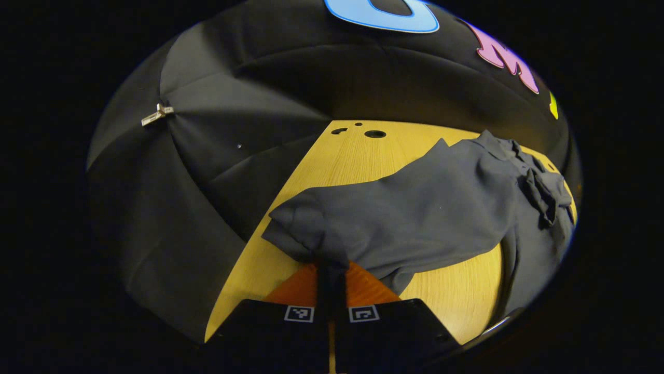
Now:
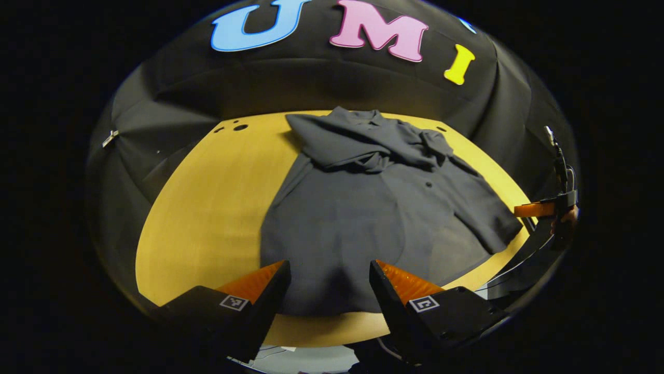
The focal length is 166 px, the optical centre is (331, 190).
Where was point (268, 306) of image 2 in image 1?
on the gripper
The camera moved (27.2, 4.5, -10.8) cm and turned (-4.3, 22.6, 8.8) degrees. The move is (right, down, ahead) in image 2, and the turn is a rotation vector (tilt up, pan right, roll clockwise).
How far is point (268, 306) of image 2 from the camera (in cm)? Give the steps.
Same point in image 1: it moves with the camera, so can't triangulate
Estimated depth ≈ 7.1 cm
